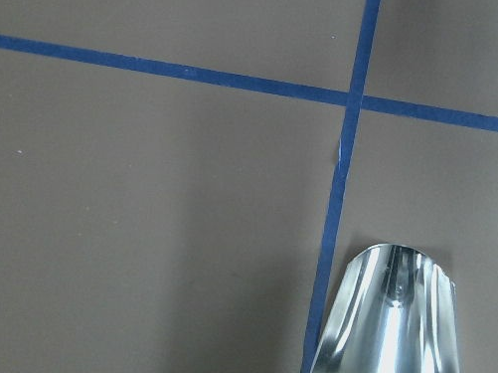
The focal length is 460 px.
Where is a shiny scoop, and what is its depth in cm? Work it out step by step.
Location: (388, 338)
Endpoints: (329, 316), (454, 316)
Size in the image = 454 - 329 = 125 px
Real size: about 8.4 cm
Depth = focal length * real size / size in the image = 460 * 8.4 / 125 = 30.9 cm
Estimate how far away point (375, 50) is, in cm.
32.3
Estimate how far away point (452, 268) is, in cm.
32.1
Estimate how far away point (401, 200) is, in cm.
32.3
